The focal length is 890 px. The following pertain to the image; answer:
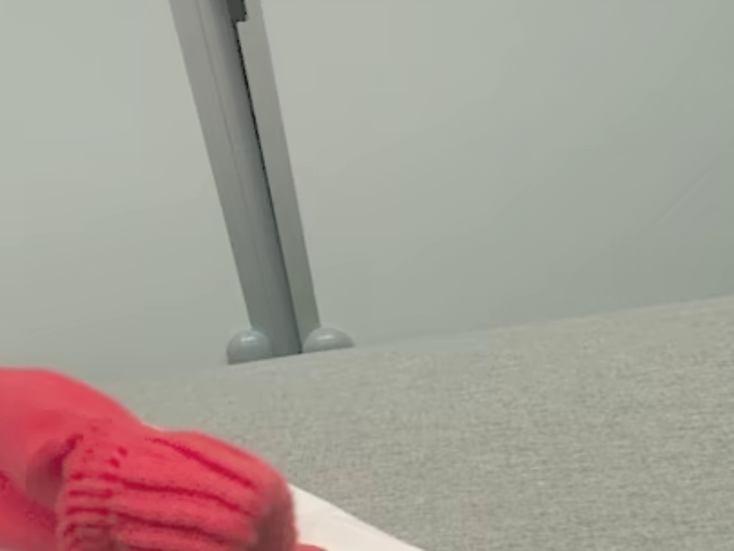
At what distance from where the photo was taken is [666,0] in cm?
64.2

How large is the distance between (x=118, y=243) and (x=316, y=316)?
171mm

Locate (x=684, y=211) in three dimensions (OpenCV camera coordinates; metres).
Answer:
(0.205, -0.037, 0.692)

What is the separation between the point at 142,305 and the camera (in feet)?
2.470

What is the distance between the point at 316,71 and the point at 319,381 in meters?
0.329

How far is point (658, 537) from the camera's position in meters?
0.256

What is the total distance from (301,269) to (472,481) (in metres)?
0.445

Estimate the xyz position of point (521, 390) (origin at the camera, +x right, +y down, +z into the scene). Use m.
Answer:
(0.055, 0.043, 0.354)

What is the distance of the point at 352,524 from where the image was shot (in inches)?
10.17

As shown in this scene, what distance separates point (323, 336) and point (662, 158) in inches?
10.09

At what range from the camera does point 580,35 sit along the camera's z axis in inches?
25.65

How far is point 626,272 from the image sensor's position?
0.712 m

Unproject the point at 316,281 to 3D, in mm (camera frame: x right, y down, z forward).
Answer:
(-41, 5, 727)

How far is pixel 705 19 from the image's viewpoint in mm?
646

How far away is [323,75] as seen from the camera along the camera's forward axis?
2.183 feet

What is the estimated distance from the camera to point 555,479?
0.944ft
